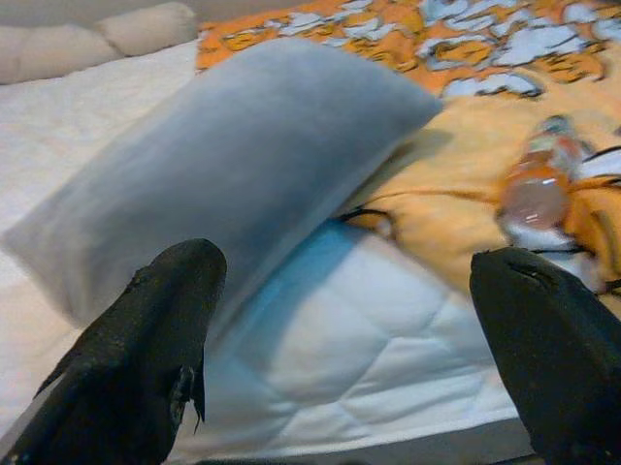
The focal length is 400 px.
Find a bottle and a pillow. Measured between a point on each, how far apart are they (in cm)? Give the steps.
Bottle: at (536, 188), depth: about 34.2 cm
Pillow: at (243, 162), depth: about 31.7 cm
Difference across the image: about 24.8 cm
Depth difference = 34.2 - 31.7 = 2.5 cm
Straight-line distance = sqrt(difference across the image^2 + depth difference^2) = sqrt(24.8^2 + 2.5^2) = 24.9 cm
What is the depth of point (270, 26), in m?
1.131
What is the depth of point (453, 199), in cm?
38.2
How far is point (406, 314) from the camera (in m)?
0.369
